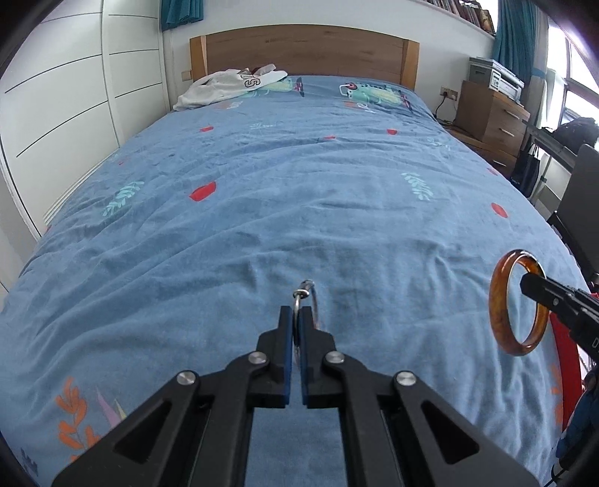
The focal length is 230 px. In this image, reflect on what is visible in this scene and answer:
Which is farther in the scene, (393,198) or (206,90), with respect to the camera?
(206,90)

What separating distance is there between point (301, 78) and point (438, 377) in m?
1.346

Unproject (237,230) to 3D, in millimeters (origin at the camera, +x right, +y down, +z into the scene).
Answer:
(-64, -24, 245)

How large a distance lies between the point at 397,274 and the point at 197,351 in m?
0.195

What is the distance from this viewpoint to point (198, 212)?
0.892ft

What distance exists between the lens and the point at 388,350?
0.163m

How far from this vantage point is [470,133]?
117.1 cm

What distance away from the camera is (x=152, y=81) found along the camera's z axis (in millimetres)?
1028

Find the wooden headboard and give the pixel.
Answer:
(303, 52)

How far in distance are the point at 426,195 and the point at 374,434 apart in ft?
1.223

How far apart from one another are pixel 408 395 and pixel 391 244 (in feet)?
0.686

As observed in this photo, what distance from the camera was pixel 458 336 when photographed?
0.163 meters

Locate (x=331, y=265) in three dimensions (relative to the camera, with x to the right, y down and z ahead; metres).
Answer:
(0.034, 0.013, 0.222)

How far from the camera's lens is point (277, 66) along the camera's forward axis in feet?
3.730

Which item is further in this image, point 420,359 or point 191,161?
point 191,161

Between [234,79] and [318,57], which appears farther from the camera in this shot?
[318,57]

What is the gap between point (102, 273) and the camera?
202mm

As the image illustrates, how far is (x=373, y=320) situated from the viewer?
182 millimetres
